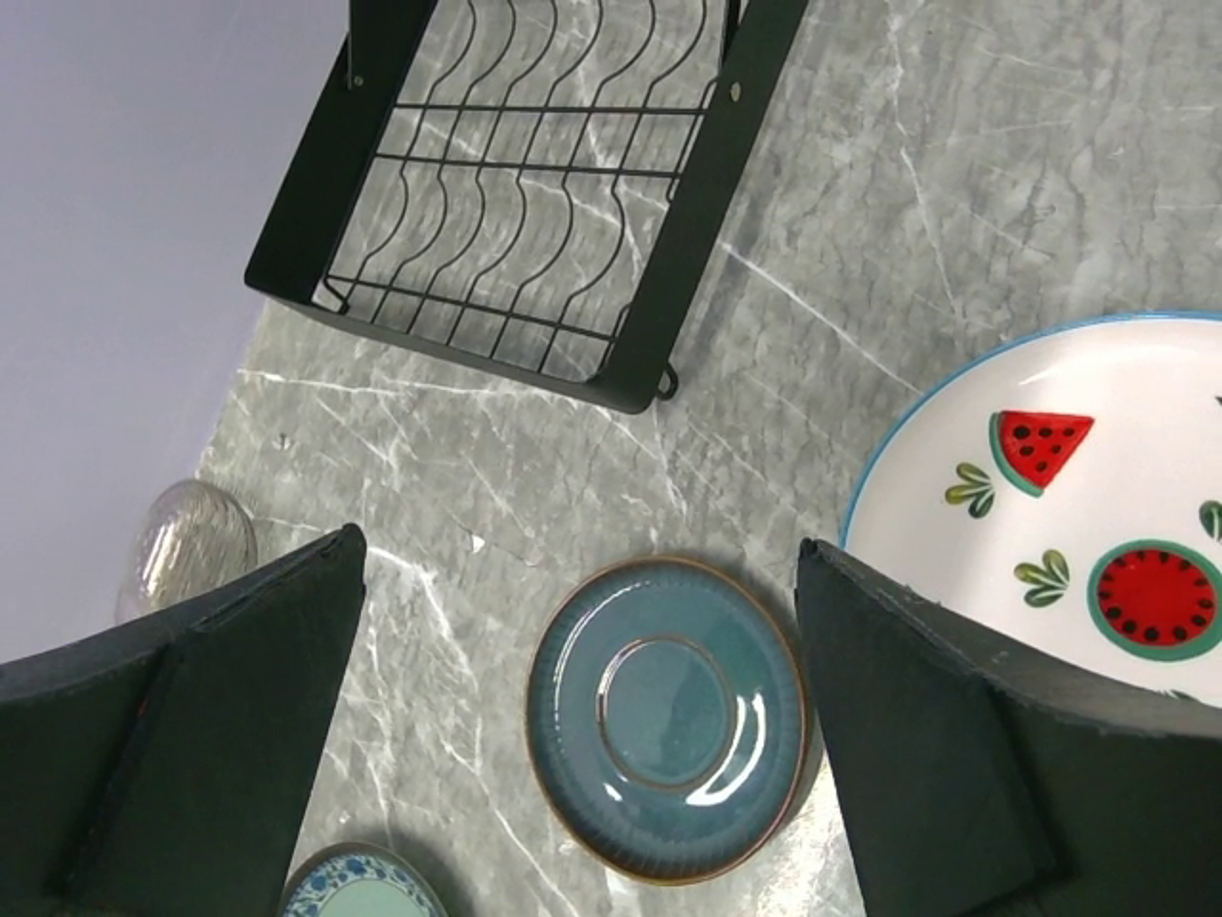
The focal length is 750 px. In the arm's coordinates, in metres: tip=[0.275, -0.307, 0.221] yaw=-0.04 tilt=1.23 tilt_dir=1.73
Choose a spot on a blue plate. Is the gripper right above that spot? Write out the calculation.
Blue plate: pixel (663, 692)
Where the gripper would land: (830, 630)
Error right in the picture: about -0.078 m
Error up in the picture: about -0.026 m
Picture right, in the arm's axes = (cos(yaw), sin(yaw)) = (cos(-0.04), sin(-0.04)) = (0.999, -0.040)
Picture up, in the arm's axes = (-sin(yaw), cos(yaw)) = (0.040, 0.999)
Move = error right * picture right + error up * picture up = -0.078 * (0.999, -0.040) + (-0.026) * (0.040, 0.999) = (-0.079, -0.023) m
Target = tip + move = (0.275, -0.307) + (-0.079, -0.023) = (0.196, -0.330) m
Distance to move = sqrt((-0.079)^2 + (-0.023)^2) = 0.082 m
Lined up (within 0.02 m)? 0.082 >= 0.02, so no
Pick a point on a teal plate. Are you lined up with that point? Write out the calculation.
Teal plate: pixel (350, 879)
Where the gripper would land: (830, 630)
Error right in the picture: about -0.269 m
Error up in the picture: about -0.128 m
Picture right, in the arm's axes = (cos(yaw), sin(yaw)) = (cos(-0.04), sin(-0.04)) = (0.999, -0.040)
Picture up, in the arm's axes = (-sin(yaw), cos(yaw)) = (0.040, 0.999)
Move = error right * picture right + error up * picture up = -0.269 * (0.999, -0.040) + (-0.128) * (0.040, 0.999) = (-0.274, -0.117) m
Target = tip + move = (0.275, -0.307) + (-0.274, -0.117) = (0.001, -0.424) m
Distance to move = sqrt((-0.274)^2 + (-0.117)^2) = 0.298 m
Lined up (within 0.02 m)? 0.298 >= 0.02, so no
